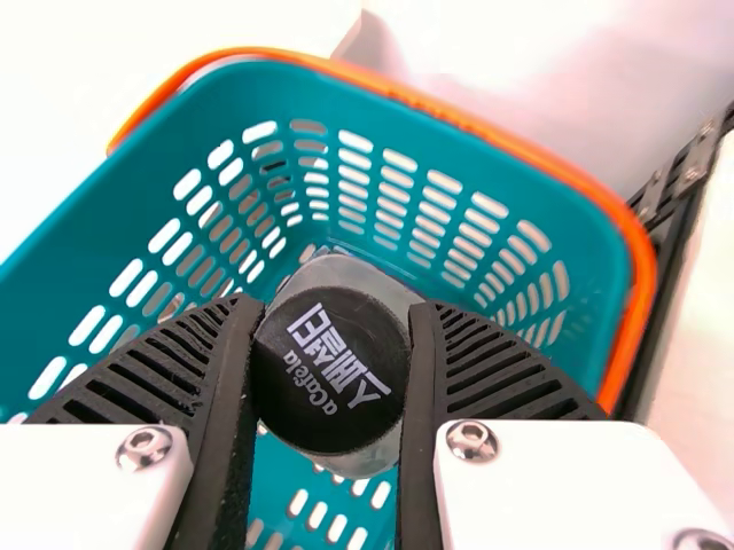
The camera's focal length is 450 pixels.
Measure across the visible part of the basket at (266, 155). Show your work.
Physical span: about 29.1 cm
Edges: (31, 236), (638, 225)
Span in the image = sqrt((638 - 31)^2 + (236 - 225)^2) = 607 px
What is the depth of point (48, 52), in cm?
48.9
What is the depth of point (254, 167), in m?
0.319
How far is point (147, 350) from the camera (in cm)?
9.4
